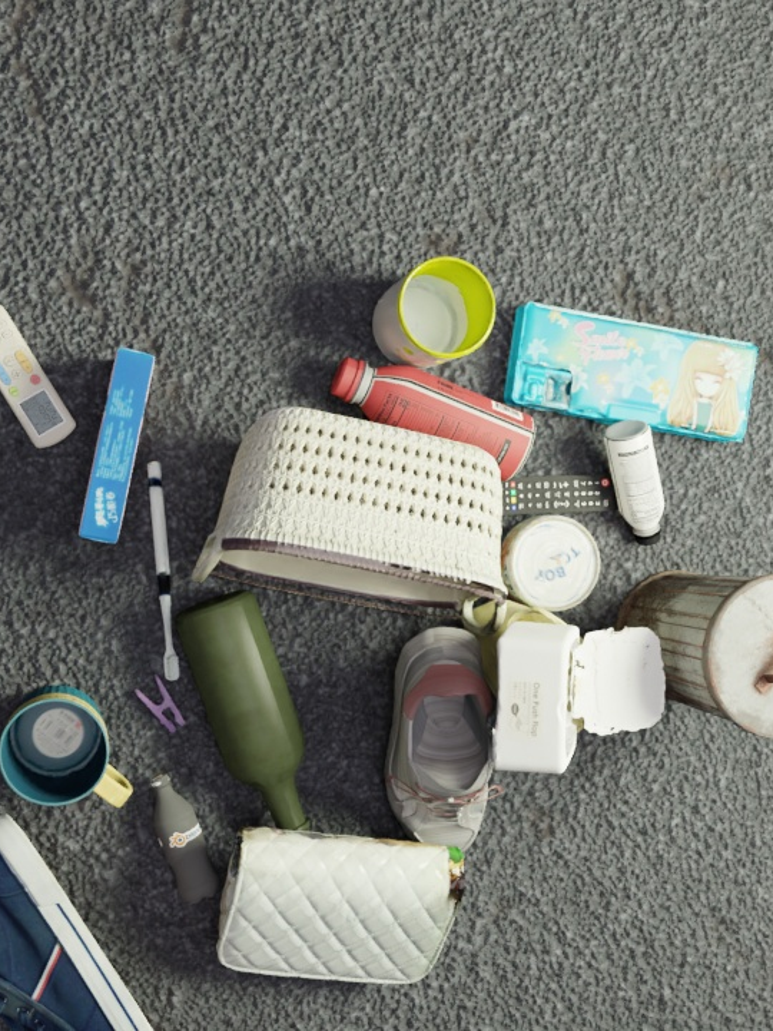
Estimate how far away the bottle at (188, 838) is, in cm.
110.7
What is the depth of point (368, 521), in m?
0.997
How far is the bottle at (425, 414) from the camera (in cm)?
113.6
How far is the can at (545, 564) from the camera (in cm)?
117.0
